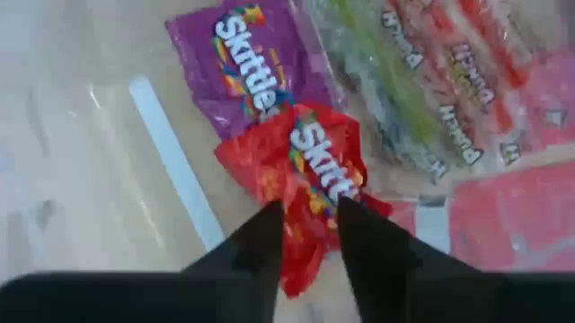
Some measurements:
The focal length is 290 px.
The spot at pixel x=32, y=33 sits 16.3cm from the camera.
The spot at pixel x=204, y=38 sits 12.6cm from the camera.
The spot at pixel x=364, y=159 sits 14.8cm from the camera.
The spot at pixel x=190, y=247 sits 15.0cm from the camera.
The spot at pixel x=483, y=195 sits 14.4cm from the camera.
